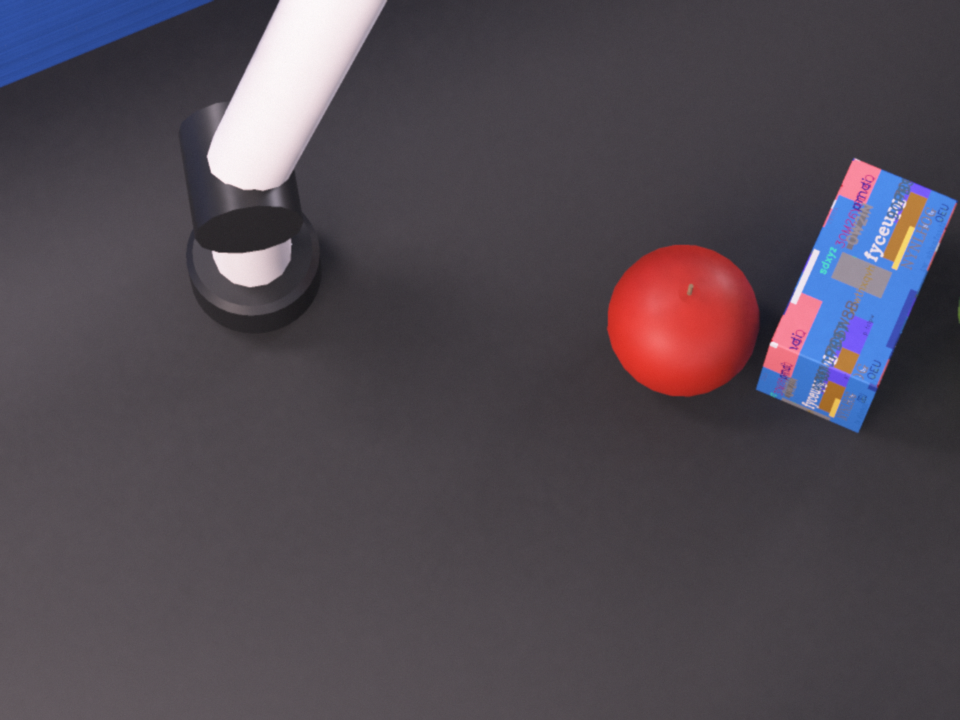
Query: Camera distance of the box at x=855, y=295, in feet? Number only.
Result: 4.8
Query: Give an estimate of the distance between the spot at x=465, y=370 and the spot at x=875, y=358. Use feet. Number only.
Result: 0.8
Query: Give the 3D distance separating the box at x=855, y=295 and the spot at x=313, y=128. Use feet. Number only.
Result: 1.1
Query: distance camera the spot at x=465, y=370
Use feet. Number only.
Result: 5.0
